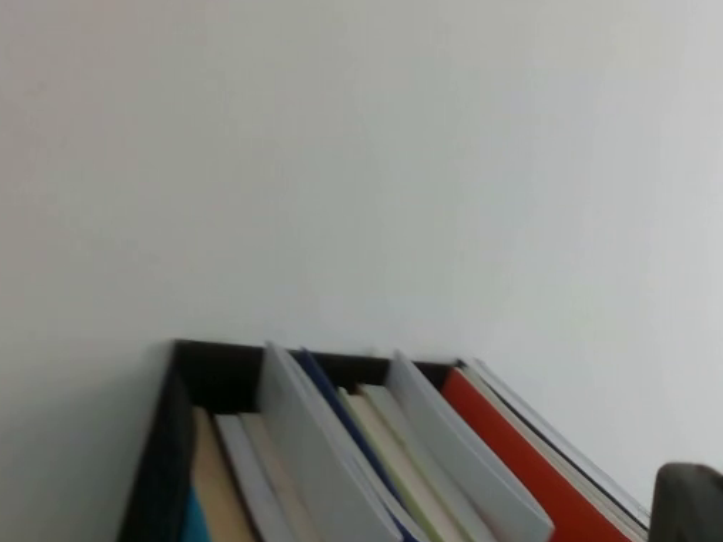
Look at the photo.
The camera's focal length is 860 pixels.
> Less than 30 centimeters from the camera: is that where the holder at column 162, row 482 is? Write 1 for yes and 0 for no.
0
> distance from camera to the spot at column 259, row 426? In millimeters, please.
roughly 560 millimeters
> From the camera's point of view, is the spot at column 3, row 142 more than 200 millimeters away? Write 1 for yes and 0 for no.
1
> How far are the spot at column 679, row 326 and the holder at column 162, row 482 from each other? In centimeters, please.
roughly 44.7 centimeters
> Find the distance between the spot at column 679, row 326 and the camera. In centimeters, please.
roughly 73.5 centimeters
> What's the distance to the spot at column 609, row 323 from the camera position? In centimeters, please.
roughly 70.3 centimeters
